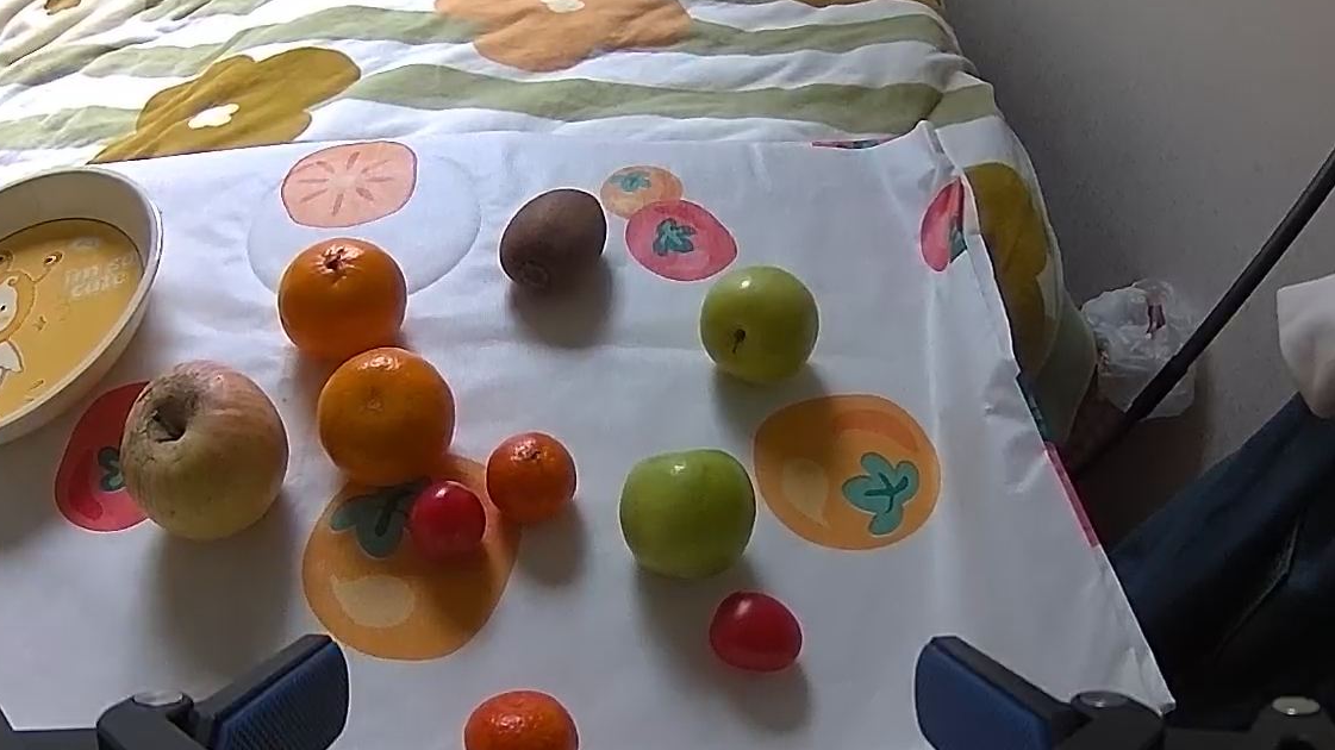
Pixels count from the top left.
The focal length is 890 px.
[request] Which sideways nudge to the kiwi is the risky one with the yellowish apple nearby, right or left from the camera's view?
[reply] Left.
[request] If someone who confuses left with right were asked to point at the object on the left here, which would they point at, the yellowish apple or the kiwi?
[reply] The kiwi.
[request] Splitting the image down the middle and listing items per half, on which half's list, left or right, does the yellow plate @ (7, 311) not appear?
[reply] Right.
